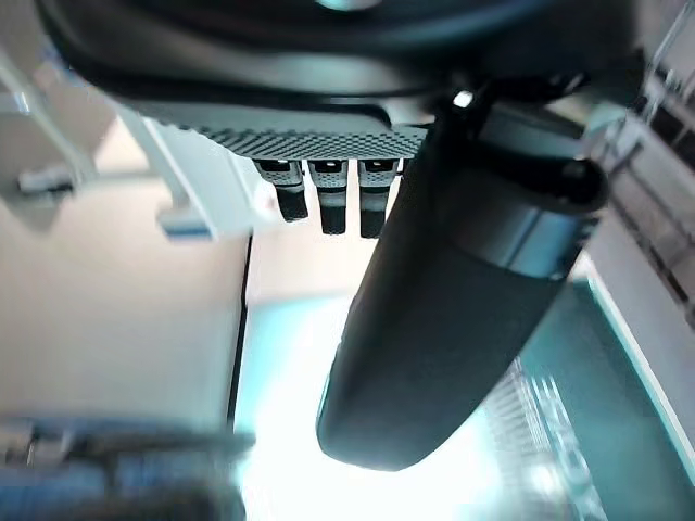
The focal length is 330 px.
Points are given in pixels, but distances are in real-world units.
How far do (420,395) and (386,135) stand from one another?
0.055 metres

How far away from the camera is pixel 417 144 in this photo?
0.277 feet

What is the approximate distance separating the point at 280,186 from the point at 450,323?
14.0cm

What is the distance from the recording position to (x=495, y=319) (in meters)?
0.057

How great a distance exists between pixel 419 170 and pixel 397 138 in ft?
0.086

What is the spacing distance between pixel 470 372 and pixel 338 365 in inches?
1.12

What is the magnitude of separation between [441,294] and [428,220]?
1.3cm

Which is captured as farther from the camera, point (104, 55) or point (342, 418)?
point (342, 418)

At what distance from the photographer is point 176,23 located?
41 mm

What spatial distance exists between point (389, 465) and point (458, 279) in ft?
0.177

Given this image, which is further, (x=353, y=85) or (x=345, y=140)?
(x=345, y=140)

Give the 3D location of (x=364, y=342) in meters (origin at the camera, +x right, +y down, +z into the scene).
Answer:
(0.000, 0.014, 0.065)

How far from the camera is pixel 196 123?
0.058m

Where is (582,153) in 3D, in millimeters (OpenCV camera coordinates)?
(34, -19, 51)

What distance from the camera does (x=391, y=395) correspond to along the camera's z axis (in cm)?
6.9

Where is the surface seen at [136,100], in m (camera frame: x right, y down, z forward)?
(-0.033, -0.025, 0.048)

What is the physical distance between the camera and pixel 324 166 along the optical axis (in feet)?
0.472

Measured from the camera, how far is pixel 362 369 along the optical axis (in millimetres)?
68

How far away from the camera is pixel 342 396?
0.243 feet

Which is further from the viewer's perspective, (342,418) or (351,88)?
(342,418)

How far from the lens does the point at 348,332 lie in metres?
0.070
